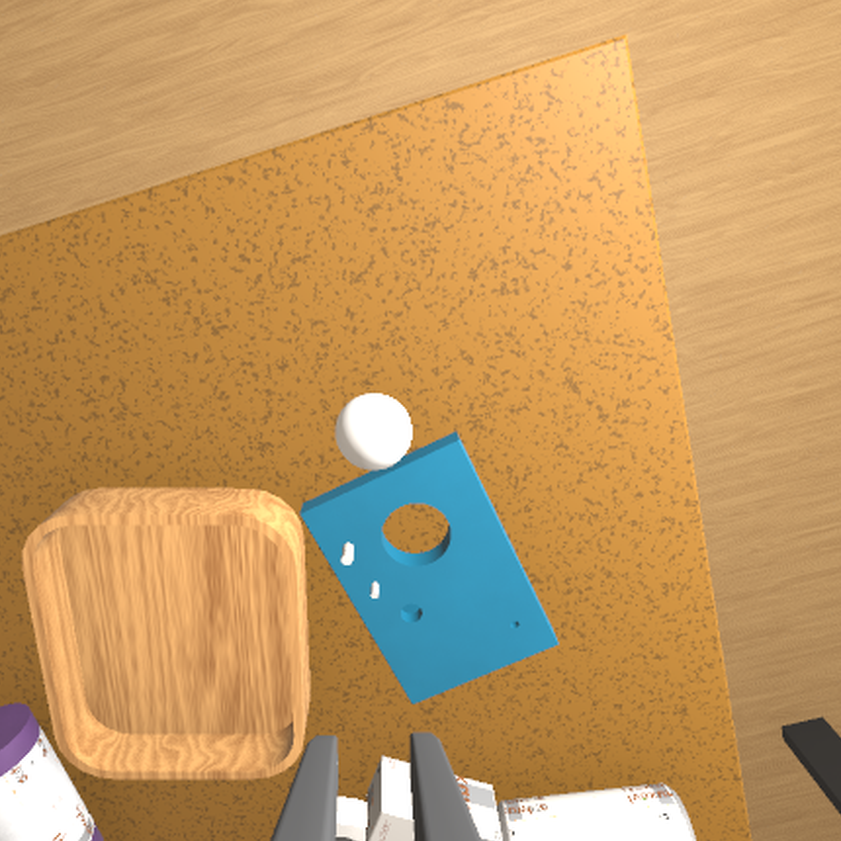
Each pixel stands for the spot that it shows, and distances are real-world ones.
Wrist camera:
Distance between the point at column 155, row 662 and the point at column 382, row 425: 23.0 cm
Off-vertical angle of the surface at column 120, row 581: 90°
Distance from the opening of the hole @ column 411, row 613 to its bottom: 1.1 cm
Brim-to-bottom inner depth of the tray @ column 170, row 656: 3.3 cm
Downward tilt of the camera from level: 73°
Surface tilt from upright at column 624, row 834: 31°
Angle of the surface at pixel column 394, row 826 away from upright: 89°
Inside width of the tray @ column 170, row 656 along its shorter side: 14.3 cm
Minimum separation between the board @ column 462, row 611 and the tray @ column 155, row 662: 0.7 cm
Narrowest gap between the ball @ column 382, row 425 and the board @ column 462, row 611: 0.6 cm
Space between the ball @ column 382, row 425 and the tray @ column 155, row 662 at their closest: 5.4 cm
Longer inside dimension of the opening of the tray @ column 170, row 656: 17.2 cm
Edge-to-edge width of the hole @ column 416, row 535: 4.2 cm
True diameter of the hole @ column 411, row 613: 1.4 cm
